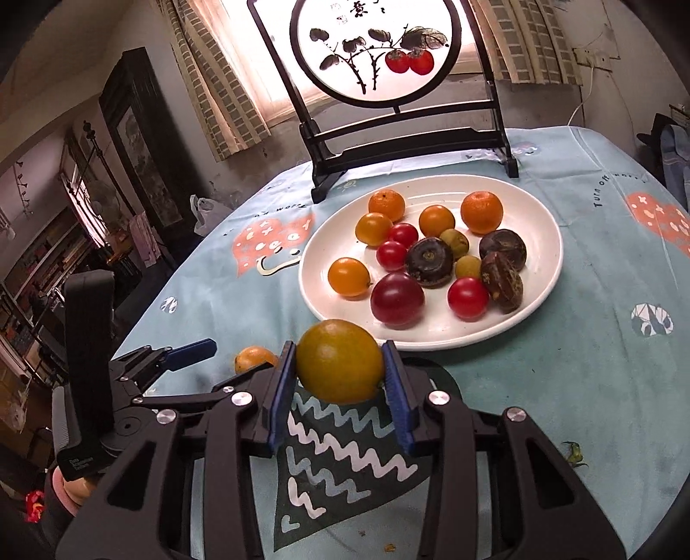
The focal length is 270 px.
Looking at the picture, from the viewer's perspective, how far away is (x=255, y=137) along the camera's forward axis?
1.039 m

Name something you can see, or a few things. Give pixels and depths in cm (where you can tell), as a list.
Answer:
- white oval plate (538, 297): 13.5 cm
- round painted screen (375, 48)
- yellow-green citrus fruit (339, 361): 10.9 cm

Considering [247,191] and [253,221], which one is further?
[247,191]

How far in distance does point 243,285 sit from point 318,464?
25.3 cm

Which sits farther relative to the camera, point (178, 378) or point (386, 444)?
point (178, 378)

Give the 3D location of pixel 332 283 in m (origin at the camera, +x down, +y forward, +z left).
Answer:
(0.002, 0.237, 0.008)

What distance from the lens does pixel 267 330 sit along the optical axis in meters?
0.259

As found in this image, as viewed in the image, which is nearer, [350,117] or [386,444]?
[386,444]

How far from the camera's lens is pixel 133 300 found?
1.513 metres

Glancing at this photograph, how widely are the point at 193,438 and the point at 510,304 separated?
0.611 ft

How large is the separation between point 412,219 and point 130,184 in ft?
6.755

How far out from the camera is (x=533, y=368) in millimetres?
137

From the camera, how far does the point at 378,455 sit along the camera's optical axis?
0.140 m

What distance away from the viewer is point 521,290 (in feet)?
0.506

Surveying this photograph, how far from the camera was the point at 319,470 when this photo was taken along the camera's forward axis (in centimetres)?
14.3

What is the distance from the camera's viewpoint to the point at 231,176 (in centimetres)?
134.8

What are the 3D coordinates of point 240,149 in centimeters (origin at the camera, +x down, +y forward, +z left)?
(-57.7, 99.9, 44.1)

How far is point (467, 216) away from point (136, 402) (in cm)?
30.5
